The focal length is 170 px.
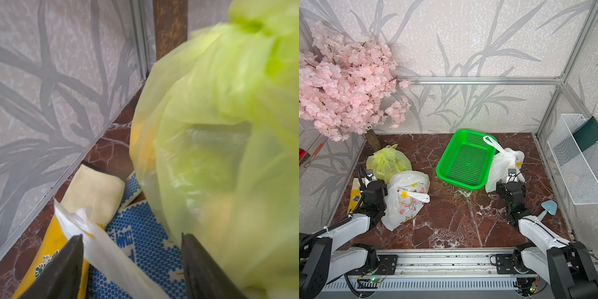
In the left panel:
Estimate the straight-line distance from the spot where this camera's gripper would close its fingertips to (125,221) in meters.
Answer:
0.123

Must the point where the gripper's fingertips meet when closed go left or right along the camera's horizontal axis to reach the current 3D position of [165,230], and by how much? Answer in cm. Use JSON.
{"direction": "right", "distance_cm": 2.7}

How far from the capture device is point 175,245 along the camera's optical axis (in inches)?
3.25

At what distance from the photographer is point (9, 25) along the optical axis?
21.2cm

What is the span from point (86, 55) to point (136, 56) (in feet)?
0.637

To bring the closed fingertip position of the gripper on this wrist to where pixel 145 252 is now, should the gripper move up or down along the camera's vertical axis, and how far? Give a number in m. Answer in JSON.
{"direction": "down", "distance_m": 0.055}

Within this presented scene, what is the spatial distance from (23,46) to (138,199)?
0.893 feet

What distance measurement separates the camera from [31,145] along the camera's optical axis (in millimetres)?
273

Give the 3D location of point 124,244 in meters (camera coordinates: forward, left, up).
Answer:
(0.193, 0.030, -0.103)

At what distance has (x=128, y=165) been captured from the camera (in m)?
0.273

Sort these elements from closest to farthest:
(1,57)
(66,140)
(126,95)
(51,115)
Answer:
1. (1,57)
2. (51,115)
3. (66,140)
4. (126,95)

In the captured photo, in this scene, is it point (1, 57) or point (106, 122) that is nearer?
point (1, 57)

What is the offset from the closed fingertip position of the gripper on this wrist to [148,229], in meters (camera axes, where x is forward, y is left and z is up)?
(0.105, -0.008, -0.040)

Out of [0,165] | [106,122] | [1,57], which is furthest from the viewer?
[106,122]

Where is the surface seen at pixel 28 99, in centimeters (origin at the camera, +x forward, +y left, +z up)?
(25.4, 19.8, 7.7)

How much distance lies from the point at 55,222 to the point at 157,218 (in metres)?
0.122

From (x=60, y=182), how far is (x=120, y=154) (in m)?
0.148

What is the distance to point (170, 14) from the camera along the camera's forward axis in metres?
0.242

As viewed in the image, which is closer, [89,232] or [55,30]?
[89,232]

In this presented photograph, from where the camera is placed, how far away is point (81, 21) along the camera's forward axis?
0.312 metres

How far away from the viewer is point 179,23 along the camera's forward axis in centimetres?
25.2

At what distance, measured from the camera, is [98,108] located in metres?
0.402

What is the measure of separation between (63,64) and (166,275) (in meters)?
0.344

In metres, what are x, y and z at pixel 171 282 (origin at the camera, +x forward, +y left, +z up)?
(0.165, -0.020, -0.120)

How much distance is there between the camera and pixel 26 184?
27.8 cm

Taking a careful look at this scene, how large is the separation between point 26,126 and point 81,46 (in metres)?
0.184

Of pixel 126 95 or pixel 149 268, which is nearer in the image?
pixel 149 268
